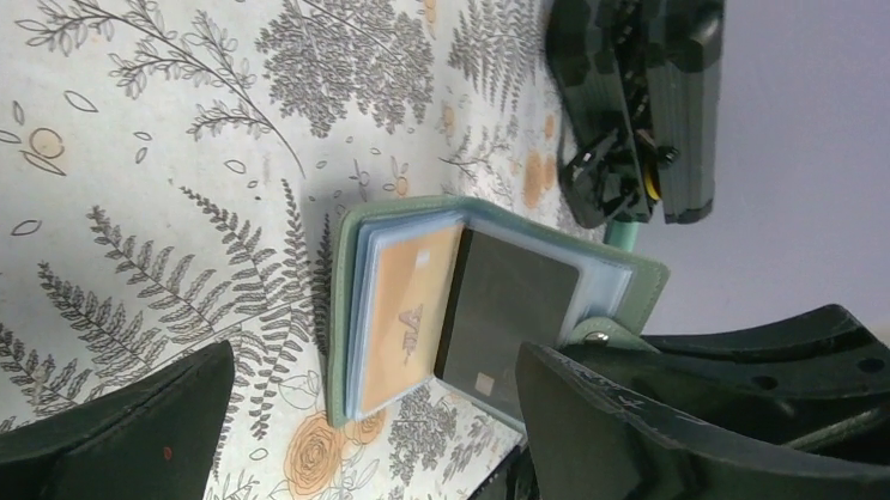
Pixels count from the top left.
* **fingertip-to-pale VIP card seen at [418, 260] distance:** 0.079m
* **the sage-green card holder seen at [496, 220] from gripper fingertips:** 0.100m
